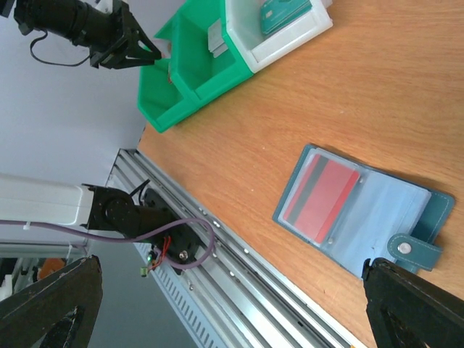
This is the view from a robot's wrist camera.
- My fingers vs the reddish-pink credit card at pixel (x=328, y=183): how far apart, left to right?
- Right by 10.3 centimetres.
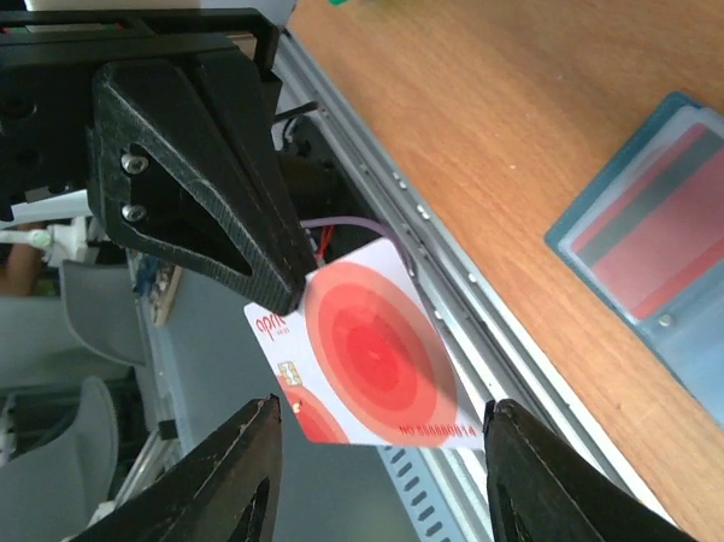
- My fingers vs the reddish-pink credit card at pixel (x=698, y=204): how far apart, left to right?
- Right by 14.7 centimetres.
